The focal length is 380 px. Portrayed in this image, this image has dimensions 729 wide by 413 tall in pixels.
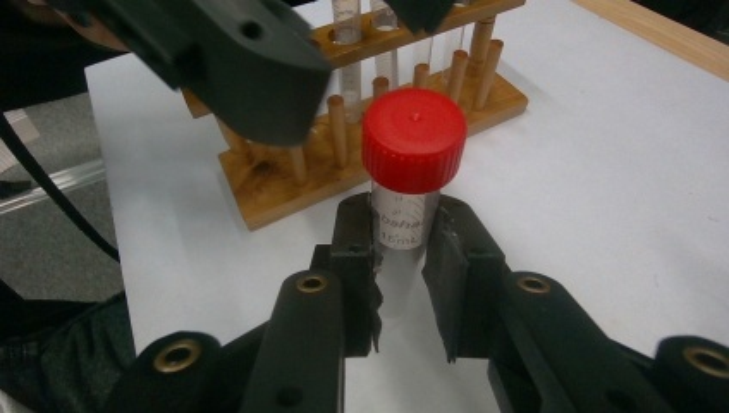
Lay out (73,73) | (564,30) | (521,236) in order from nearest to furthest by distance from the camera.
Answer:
(521,236) → (564,30) → (73,73)

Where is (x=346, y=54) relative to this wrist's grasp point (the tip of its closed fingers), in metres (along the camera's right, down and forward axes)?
(-0.019, -0.097, 0.110)

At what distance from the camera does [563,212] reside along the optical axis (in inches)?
9.89

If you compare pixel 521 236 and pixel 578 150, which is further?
pixel 578 150

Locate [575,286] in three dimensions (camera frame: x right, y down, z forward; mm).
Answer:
(125, 48, 220)

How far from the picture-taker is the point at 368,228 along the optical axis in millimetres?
83

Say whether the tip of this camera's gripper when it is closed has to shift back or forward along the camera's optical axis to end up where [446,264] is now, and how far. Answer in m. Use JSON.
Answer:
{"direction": "back", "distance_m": 0.029}

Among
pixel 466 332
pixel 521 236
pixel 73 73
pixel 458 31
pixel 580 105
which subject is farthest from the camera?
pixel 73 73

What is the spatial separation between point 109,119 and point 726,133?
50.6 centimetres

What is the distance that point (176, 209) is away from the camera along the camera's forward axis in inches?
10.39

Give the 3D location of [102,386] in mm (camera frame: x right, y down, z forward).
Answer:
(-189, 130, 268)

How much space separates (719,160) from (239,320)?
352 millimetres

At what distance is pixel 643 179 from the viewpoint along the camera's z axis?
0.872 ft

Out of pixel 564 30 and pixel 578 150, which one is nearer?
pixel 578 150

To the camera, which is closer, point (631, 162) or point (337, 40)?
point (337, 40)

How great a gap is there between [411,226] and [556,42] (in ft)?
1.251

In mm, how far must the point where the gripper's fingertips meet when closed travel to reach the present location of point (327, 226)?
143

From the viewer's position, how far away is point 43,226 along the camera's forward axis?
1.064 meters

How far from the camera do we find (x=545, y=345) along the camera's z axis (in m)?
0.054

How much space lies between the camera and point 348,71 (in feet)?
0.819

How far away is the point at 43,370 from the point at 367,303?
32.7 centimetres

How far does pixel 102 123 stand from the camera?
32.1cm

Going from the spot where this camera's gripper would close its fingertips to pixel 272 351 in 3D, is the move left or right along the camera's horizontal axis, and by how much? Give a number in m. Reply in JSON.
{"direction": "left", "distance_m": 0.022}

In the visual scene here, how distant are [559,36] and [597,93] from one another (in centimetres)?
9.2

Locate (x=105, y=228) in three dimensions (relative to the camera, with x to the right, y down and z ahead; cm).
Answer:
(-73.5, 6.3, 105.6)

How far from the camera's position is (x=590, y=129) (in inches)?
11.70

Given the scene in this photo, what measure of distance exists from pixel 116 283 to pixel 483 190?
1.019 metres
